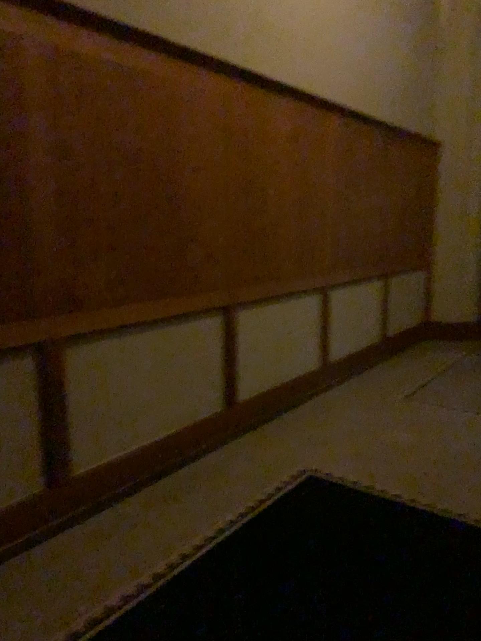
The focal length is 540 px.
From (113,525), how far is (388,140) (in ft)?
12.8

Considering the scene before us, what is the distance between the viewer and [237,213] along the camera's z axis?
317cm

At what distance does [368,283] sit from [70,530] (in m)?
3.23

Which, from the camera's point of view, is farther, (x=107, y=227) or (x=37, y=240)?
(x=107, y=227)

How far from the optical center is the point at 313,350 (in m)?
4.10

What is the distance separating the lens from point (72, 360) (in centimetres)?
238

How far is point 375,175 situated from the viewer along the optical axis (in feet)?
15.1

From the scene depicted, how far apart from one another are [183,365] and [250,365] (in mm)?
643

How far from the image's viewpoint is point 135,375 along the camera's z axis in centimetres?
270

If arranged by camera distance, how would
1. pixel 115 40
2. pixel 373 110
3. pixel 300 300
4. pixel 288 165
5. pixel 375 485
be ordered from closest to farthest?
pixel 115 40 < pixel 375 485 < pixel 288 165 < pixel 300 300 < pixel 373 110

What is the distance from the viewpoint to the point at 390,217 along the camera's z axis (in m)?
4.92

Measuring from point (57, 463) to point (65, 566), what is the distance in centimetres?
43

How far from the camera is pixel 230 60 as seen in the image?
301cm

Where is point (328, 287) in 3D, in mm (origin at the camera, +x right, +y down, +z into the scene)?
(683, -197, 4141)

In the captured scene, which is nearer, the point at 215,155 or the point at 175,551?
the point at 175,551

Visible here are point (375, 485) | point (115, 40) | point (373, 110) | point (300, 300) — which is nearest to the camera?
point (115, 40)

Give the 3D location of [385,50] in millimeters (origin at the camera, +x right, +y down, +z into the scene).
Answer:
(1242, -2236, 4562)

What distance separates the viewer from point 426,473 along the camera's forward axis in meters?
2.90

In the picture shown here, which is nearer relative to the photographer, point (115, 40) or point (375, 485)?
point (115, 40)

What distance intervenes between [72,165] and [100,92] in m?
0.35

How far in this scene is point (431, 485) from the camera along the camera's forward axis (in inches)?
109

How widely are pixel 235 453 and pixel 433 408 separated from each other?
5.22 ft

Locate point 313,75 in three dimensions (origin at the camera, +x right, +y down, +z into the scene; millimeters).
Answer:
(503, -1628, 3670)
